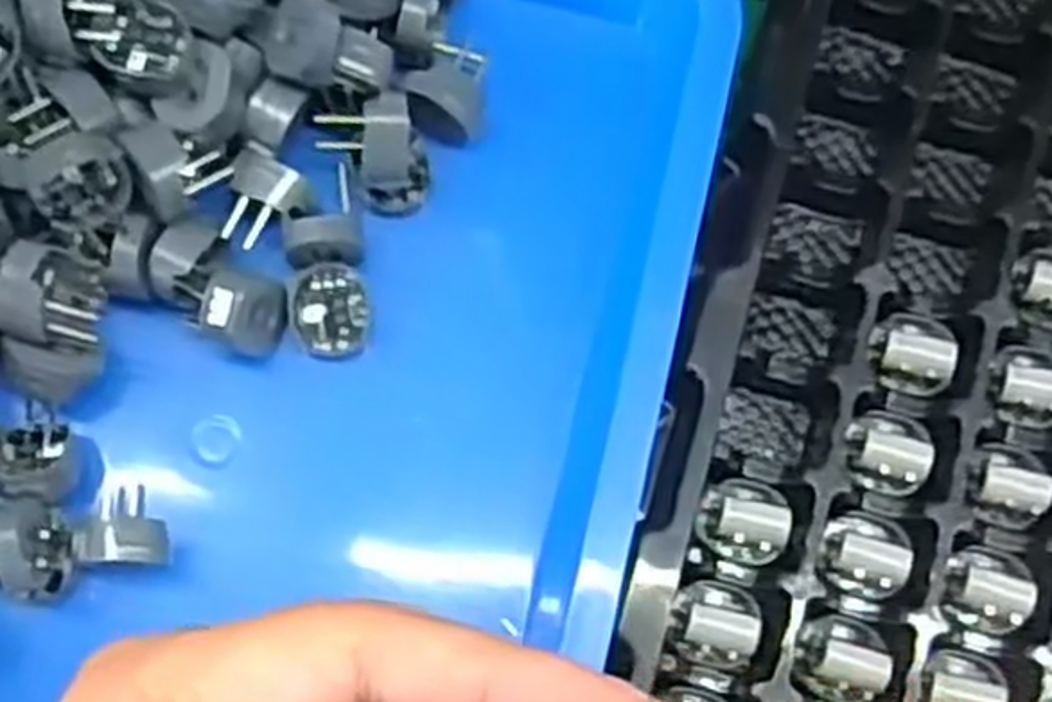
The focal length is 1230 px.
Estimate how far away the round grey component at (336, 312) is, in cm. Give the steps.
Opposite edges: (333, 263), (333, 361)
Actual span ≈ 3.1 cm
Span in pixels = 361 − 263 = 98 px
Distance = focal length × actual span ÷ span in pixels = 1230 × 3.1 ÷ 98 = 38.9 cm
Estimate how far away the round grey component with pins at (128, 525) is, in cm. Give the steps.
Opposite edges: (73, 539), (170, 539)
Actual span ≈ 2.9 cm
Span in pixels = 170 − 73 = 97 px
Distance = focal length × actual span ÷ span in pixels = 1230 × 2.9 ÷ 97 = 36.8 cm
